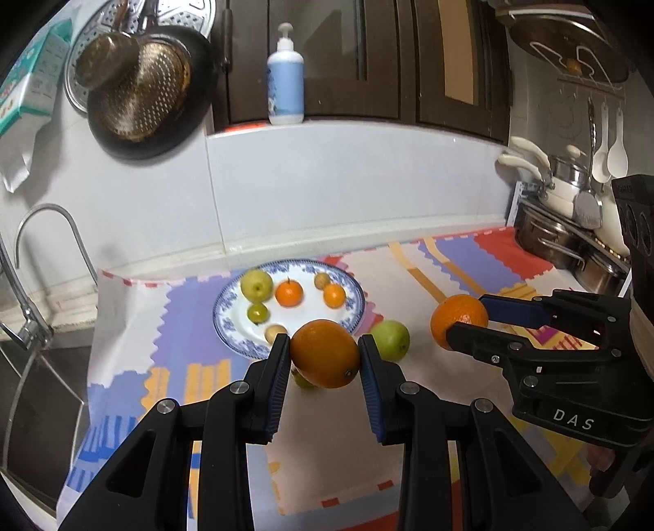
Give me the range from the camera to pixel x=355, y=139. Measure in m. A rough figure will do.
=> 0.38 meters
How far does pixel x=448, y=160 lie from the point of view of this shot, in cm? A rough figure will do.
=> 44 centimeters
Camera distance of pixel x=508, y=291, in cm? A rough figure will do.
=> 38 centimeters
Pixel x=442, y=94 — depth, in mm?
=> 409 millimeters
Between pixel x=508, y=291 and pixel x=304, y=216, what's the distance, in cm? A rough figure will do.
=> 41 centimeters
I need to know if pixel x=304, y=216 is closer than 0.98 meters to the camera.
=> yes
